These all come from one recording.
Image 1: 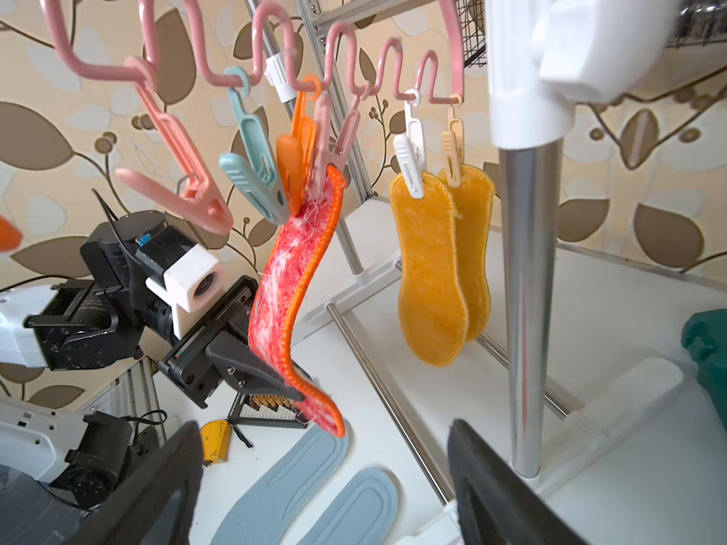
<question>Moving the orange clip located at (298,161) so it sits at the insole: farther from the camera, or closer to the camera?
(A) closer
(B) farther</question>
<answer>(B)</answer>
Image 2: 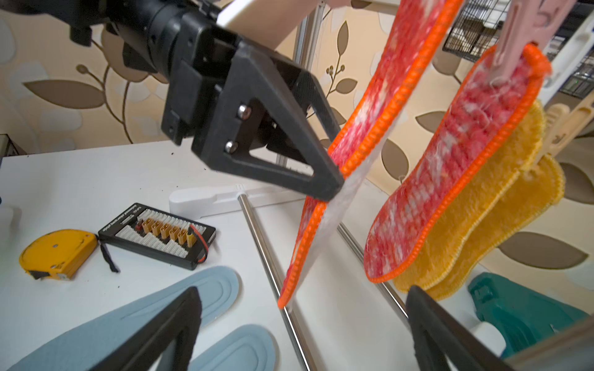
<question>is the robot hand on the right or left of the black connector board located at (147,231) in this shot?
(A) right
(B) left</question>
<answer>(A)</answer>
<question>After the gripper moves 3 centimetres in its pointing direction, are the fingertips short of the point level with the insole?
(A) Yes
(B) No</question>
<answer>(A)</answer>
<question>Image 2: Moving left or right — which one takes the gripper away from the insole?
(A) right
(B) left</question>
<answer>(A)</answer>
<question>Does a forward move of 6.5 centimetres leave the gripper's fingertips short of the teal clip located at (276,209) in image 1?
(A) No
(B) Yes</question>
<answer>(B)</answer>
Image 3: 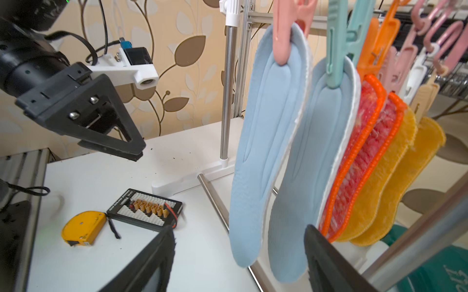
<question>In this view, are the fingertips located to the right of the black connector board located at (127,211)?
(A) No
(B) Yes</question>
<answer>(B)</answer>
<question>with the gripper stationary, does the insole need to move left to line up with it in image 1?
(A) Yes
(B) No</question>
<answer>(B)</answer>
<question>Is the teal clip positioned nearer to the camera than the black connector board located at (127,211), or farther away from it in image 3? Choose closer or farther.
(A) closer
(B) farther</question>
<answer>(A)</answer>
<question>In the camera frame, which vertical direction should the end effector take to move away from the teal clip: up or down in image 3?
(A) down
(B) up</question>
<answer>(A)</answer>
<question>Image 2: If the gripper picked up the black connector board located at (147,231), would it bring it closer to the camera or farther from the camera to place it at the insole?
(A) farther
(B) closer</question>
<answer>(B)</answer>
